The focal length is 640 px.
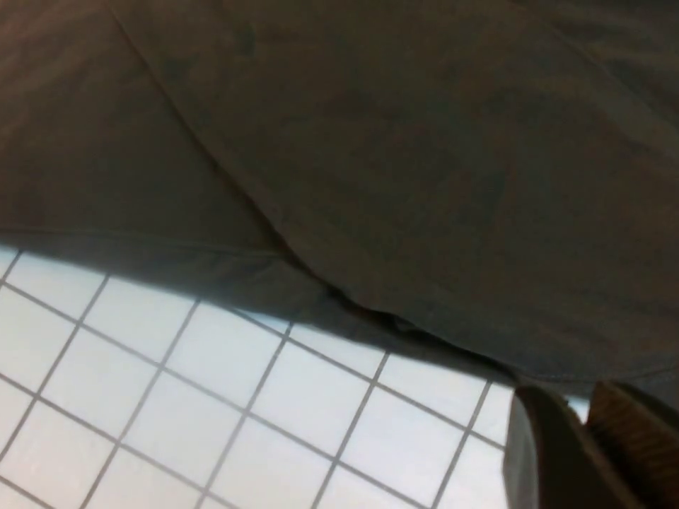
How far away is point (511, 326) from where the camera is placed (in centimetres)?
30.5

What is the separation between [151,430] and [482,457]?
15.7 centimetres

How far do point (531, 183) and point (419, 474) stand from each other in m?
0.152

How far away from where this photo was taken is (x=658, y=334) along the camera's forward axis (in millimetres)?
301

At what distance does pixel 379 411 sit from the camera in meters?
0.303

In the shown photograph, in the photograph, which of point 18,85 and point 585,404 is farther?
point 18,85

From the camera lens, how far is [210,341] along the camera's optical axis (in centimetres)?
31.8

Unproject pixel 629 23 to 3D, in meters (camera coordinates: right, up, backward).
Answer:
(0.153, 0.122, -0.342)

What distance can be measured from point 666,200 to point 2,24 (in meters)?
0.373

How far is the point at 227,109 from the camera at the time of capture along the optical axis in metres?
0.348

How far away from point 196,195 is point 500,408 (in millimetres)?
186

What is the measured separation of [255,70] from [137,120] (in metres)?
0.070

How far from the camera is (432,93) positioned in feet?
1.117

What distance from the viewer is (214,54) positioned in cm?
35.7

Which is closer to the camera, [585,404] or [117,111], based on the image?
[585,404]

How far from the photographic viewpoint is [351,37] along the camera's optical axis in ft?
1.159

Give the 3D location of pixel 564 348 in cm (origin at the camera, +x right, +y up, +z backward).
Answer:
(10.5, -4.4, -30.1)

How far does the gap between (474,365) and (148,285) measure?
0.550ft

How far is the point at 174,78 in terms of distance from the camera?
0.355 m

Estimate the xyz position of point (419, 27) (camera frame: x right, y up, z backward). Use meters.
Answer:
(0.043, 0.123, -0.351)
